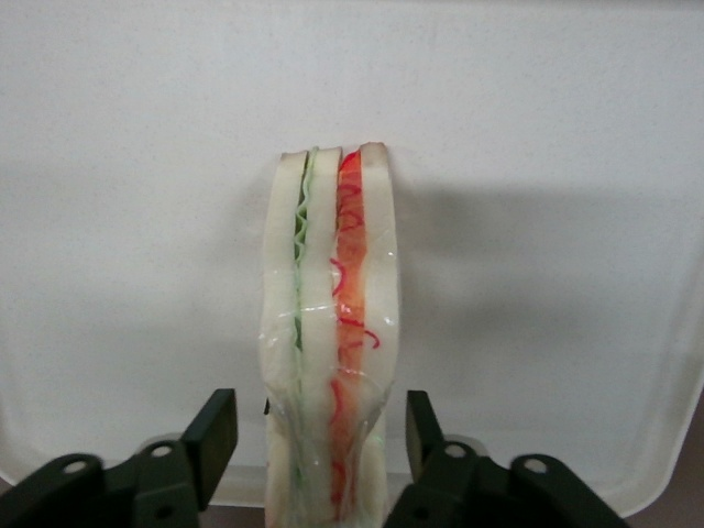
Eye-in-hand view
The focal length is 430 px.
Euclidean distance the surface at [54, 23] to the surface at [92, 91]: 27 millimeters
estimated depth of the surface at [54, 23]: 174 millimeters
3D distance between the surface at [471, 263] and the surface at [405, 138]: 66 millimeters
